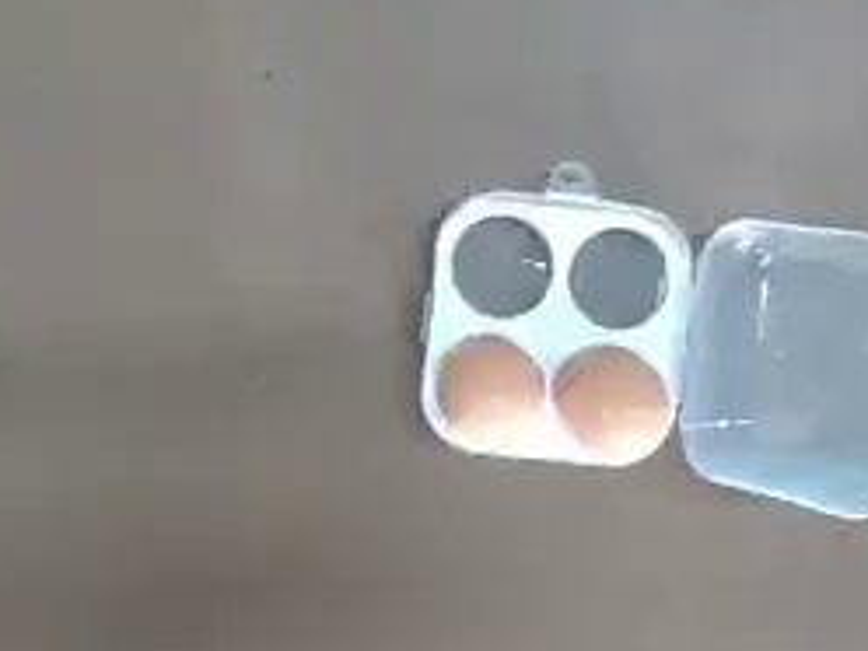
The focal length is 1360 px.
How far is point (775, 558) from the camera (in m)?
0.59
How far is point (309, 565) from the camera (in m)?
0.59
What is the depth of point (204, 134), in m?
0.56
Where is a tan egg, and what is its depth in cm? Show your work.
Location: (610, 393)
Endpoints: (583, 355), (649, 454)
Size in pixels = sqrt((649 - 583)^2 + (454 - 355)^2) = 119 px
Real size ≈ 4.7 cm
Distance = focal length * real size / size in pixels = 1360 * 4.7 / 119 = 53.7 cm
